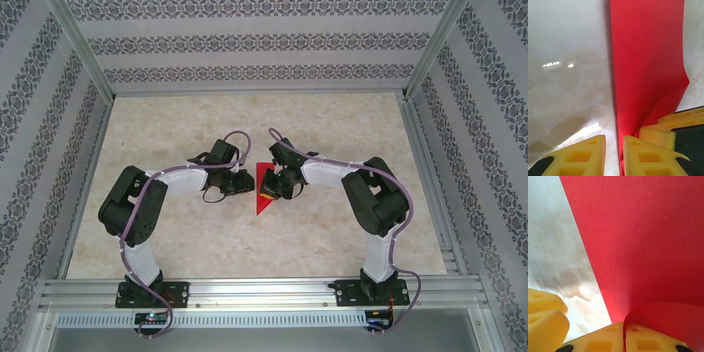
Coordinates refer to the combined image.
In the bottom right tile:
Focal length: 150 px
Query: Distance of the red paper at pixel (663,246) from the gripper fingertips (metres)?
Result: 0.057
